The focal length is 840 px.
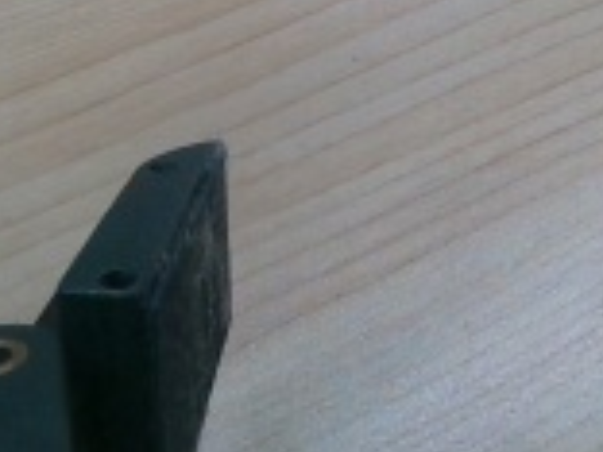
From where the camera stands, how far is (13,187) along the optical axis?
16.7cm

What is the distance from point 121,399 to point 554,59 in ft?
0.44

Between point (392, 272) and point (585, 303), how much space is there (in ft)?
0.11

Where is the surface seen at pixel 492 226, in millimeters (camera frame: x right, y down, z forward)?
(36, 0, 158)

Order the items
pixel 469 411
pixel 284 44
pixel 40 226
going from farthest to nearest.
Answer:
pixel 284 44 > pixel 40 226 > pixel 469 411

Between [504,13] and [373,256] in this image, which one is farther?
[504,13]

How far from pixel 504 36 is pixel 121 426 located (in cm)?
13.5

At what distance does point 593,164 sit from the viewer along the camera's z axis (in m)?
0.16

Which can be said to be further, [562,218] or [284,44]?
[284,44]

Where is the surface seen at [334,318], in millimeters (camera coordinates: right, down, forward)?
(6, 16, 150)

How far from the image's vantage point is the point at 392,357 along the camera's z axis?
146mm

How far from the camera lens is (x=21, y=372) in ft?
0.22

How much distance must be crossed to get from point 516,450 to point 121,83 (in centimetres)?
10.7

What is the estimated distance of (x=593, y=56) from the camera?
7.00 inches

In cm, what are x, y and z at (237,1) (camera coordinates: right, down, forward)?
(-1.5, -5.2, 19.0)

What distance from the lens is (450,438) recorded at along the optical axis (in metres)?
0.14

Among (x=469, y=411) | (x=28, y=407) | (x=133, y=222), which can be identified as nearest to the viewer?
(x=28, y=407)

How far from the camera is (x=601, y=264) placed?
0.502ft

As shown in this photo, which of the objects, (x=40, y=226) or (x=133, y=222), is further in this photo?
(x=40, y=226)

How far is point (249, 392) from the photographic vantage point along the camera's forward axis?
14.4 cm

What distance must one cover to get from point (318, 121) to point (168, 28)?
43 mm

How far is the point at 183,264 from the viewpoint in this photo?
0.272 ft

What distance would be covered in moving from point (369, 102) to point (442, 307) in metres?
0.05
